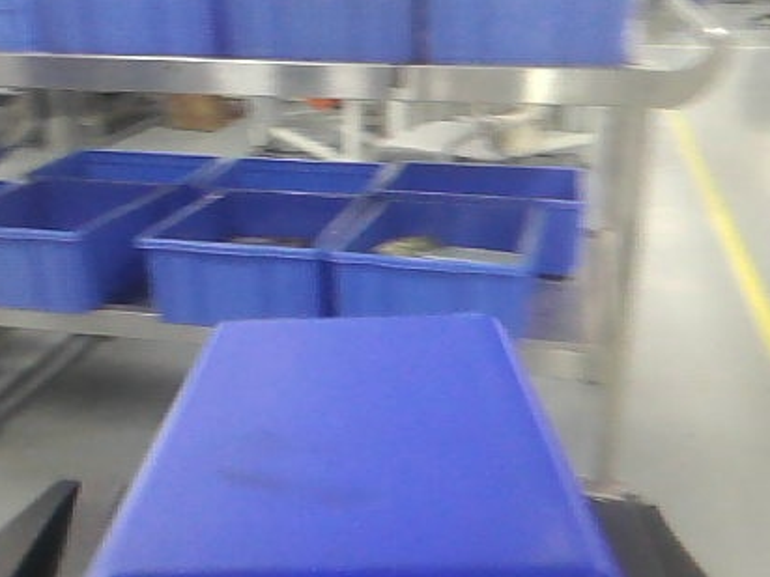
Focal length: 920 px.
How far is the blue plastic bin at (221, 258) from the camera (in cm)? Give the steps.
Real span ≈ 33.8 cm
Endpoints: (146, 258), (324, 258)
Apparent span = 324 - 146 = 178 px
Distance from the camera = focal length · real span / apparent span = 920 · 33.8 / 178 = 174.7 cm
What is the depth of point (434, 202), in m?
1.921
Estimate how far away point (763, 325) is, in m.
2.540
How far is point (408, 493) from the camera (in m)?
0.085
